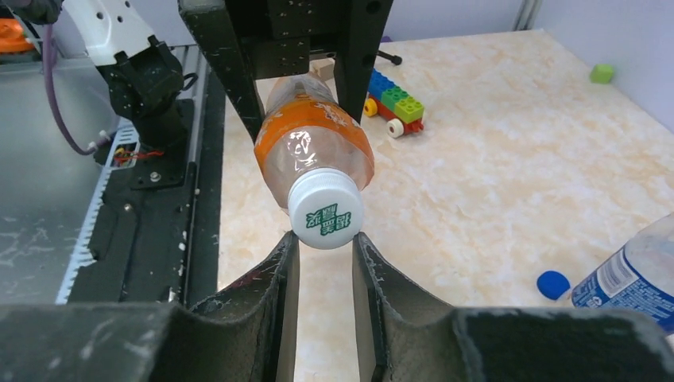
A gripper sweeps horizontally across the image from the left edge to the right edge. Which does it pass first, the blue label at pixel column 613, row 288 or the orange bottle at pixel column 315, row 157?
The orange bottle
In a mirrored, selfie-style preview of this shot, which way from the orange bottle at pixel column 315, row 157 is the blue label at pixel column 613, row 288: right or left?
Left
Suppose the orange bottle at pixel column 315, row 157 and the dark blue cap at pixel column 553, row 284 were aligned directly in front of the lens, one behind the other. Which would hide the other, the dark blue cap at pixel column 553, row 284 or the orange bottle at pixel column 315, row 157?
The orange bottle
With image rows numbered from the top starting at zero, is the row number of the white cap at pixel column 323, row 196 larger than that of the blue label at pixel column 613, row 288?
No
